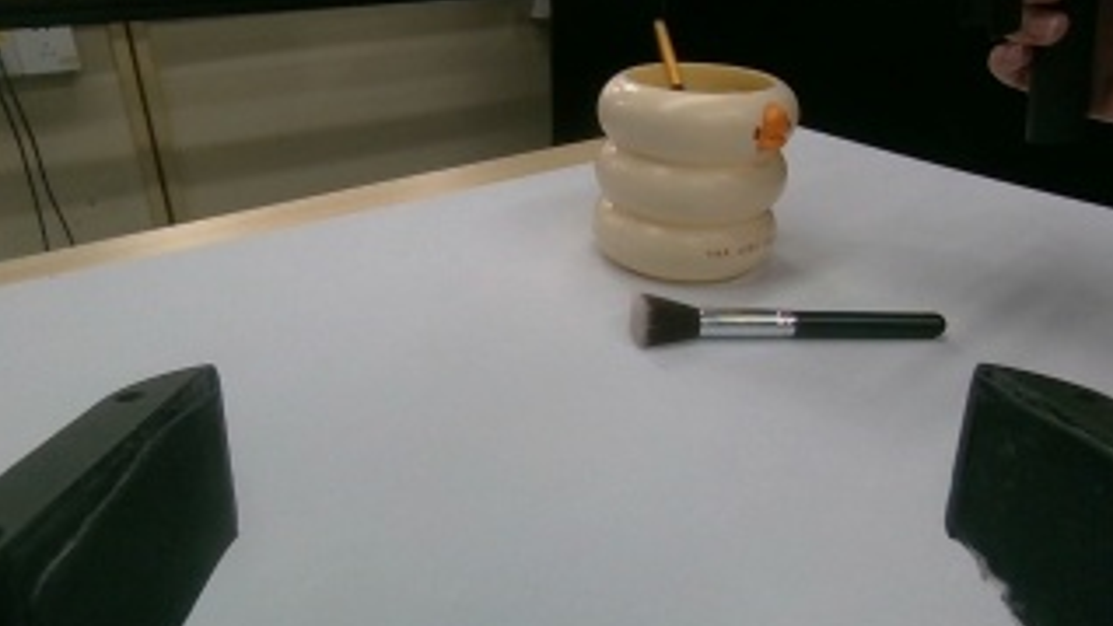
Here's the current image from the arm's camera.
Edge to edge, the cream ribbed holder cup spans 0.096 m.
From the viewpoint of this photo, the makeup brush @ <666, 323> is 0.349 m away.
